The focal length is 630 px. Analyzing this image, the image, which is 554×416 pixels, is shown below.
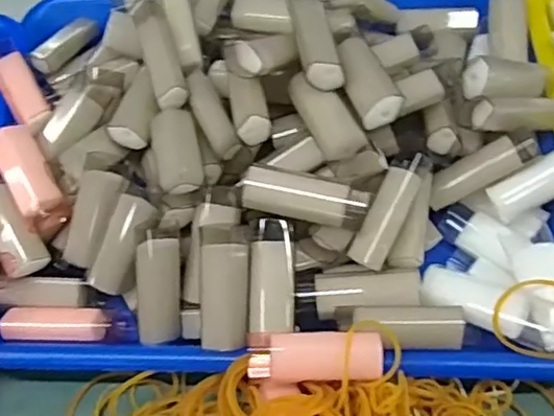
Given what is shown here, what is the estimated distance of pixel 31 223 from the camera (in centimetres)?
32.9

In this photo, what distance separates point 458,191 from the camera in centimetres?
33.6

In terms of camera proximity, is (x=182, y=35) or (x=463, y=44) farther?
(x=463, y=44)

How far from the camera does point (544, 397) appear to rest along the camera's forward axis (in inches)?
12.46

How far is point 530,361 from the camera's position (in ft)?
0.968

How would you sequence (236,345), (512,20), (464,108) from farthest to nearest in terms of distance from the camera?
(512,20), (464,108), (236,345)

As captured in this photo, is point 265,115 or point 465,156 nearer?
point 265,115

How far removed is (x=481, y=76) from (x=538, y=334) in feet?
0.428

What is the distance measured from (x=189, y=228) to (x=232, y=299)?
0.043m

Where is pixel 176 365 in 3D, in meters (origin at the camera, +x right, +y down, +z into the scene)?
(-0.049, 0.077, 0.306)

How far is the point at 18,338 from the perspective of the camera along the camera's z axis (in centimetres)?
31.6

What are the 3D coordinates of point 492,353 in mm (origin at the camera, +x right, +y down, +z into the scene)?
(101, 68, 299)

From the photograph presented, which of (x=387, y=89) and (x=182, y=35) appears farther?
(x=182, y=35)

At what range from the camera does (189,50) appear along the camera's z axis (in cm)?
34.9

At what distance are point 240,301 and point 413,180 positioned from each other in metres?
0.102

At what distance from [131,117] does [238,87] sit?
0.062 metres

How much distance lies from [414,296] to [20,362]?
0.199 meters

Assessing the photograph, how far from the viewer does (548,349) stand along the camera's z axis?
11.69 inches

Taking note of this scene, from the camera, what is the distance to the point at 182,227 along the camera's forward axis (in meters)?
0.309

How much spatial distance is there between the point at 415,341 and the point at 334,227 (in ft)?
0.218

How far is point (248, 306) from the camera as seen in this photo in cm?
30.3

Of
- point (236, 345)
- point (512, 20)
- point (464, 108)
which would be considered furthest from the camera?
point (512, 20)

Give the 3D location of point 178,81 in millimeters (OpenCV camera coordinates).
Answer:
(-52, -67, 332)
